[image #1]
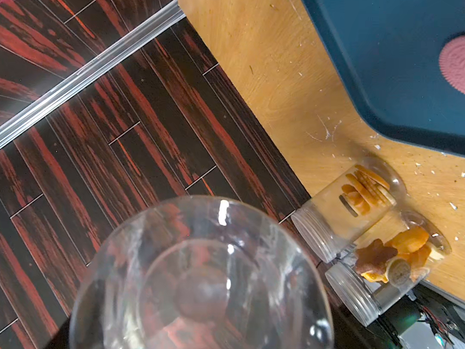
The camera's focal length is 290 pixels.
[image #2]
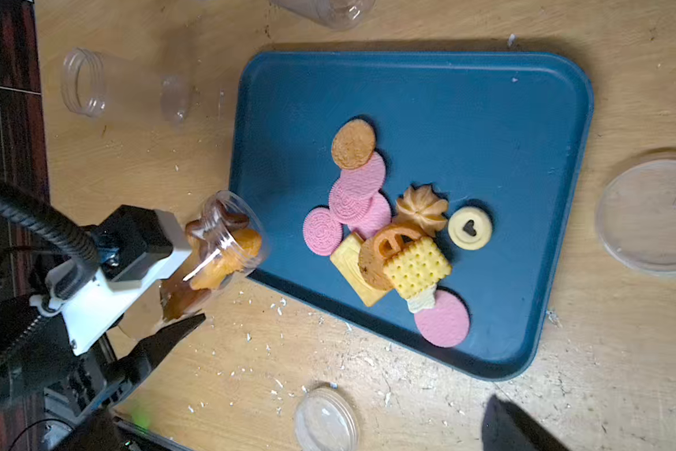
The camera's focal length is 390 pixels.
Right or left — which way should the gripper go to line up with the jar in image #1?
Right.
